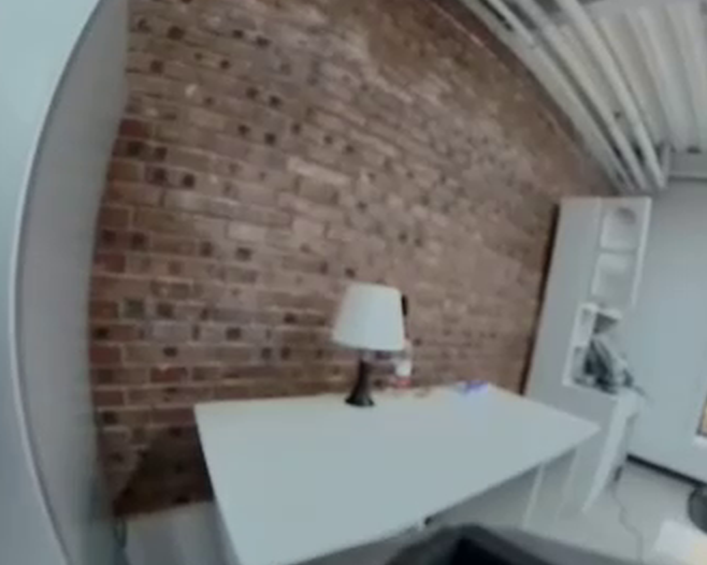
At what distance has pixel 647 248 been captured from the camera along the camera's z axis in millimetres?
2105

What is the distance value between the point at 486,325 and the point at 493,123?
1016 millimetres

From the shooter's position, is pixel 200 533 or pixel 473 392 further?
pixel 473 392

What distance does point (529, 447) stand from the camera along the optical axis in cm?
68.5

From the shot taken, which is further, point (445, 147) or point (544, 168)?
point (544, 168)

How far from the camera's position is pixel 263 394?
1018 millimetres

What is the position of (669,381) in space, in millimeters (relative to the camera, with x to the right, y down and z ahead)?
(2512, 675, 1717)

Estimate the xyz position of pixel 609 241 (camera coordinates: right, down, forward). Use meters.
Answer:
(1.384, -0.310, 1.476)

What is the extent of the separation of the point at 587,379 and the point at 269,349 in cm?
174.8

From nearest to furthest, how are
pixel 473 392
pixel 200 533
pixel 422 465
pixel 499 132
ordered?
pixel 422 465, pixel 200 533, pixel 473 392, pixel 499 132

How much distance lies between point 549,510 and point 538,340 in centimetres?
109.1

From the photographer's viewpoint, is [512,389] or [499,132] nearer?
[499,132]

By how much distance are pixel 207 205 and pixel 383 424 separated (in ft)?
2.511

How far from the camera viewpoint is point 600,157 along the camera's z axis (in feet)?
6.830

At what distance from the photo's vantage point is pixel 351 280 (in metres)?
1.164

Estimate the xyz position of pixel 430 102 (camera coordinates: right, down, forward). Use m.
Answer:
(0.273, -0.747, 1.280)

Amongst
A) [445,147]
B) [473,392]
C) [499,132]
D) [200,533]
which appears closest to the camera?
[200,533]

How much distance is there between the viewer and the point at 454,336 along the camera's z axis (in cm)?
143.4

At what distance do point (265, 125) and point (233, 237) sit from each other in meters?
0.339

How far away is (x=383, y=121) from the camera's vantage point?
3.886 feet

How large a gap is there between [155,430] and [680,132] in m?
3.668

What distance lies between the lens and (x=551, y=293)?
1708 millimetres

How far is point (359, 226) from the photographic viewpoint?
117.0 cm
